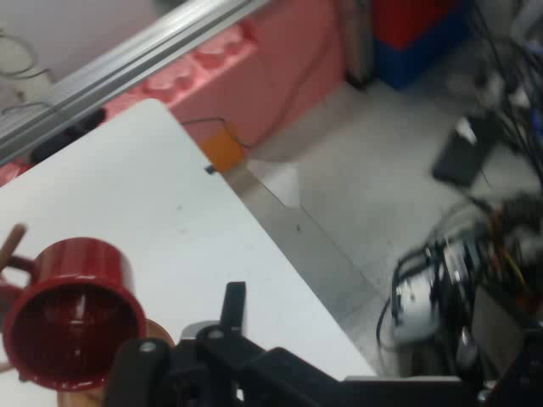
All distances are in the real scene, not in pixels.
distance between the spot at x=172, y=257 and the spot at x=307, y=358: 22.4 cm.
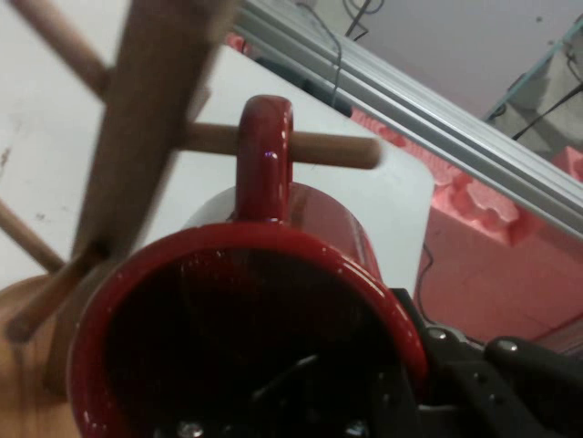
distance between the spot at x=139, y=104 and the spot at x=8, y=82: 38.7 cm.
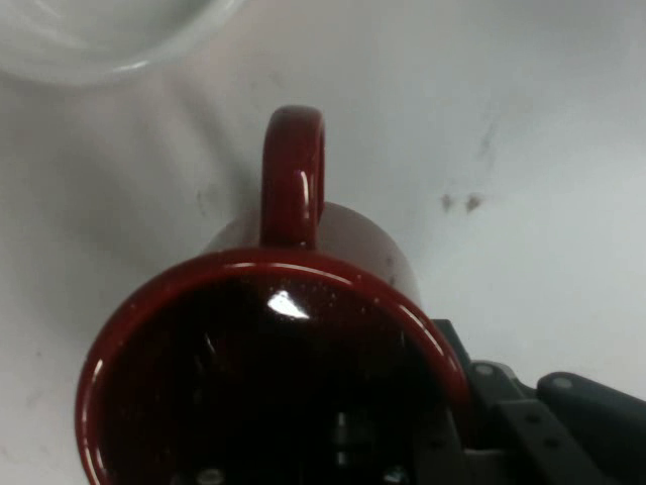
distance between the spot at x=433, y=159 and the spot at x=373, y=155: 2.6 cm.
